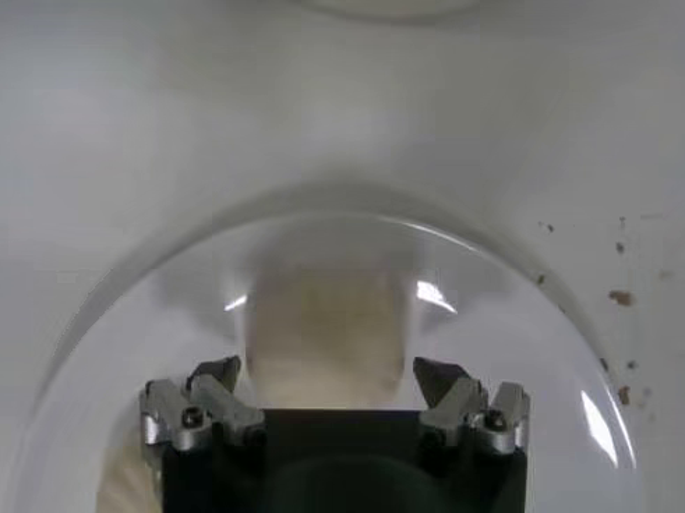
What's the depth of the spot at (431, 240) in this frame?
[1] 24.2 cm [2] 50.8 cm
1
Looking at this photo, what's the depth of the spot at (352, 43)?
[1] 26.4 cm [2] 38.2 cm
1
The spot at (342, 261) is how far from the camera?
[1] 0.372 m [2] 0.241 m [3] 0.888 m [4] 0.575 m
2
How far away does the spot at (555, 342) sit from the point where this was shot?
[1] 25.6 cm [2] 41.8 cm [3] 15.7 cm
1
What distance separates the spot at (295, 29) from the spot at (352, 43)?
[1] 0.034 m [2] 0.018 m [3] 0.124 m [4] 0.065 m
1
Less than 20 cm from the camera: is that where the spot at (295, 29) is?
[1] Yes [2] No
2
